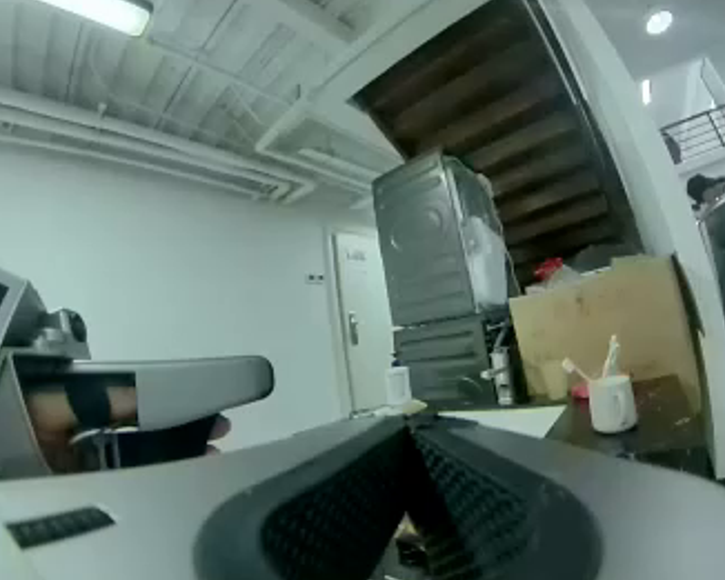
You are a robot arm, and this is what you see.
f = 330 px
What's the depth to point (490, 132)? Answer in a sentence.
I'd estimate 2.03 meters.
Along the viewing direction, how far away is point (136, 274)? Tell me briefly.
Somewhere near 2.31 meters.
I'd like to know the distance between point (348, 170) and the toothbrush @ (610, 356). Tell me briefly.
Looks like 2.58 meters.
